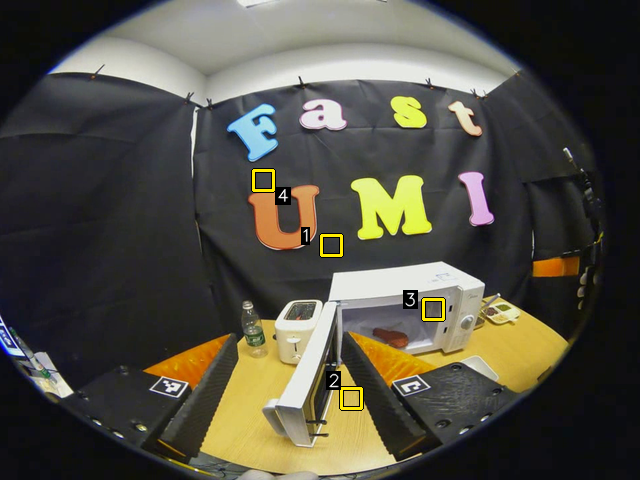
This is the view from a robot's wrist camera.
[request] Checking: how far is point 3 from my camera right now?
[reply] The depth is 489mm.
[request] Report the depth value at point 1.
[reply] About 860mm from the camera.
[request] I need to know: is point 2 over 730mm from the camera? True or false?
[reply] false
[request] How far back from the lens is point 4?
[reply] Looks like 846mm.
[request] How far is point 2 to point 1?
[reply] Around 637mm, point to point.
